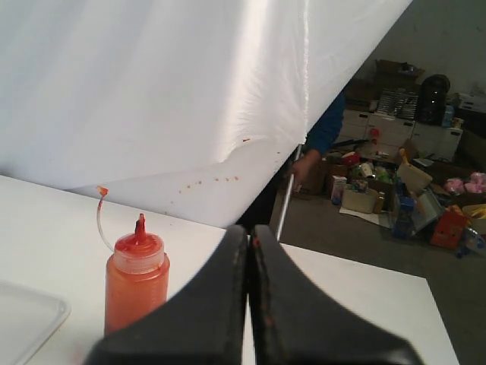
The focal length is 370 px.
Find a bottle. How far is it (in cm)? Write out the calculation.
Location: (139, 264)
Edge pixels: (105, 273), (168, 275)
Size in pixels = sqrt((168 - 105)^2 + (275 - 273)^2) = 63 px
True size: about 6.8 cm
Depth = focal length * true size / size in pixels = 370 * 6.8 / 63 = 39.9 cm
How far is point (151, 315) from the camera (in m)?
0.067
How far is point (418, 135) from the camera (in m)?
3.486
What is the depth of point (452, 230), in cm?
251.8
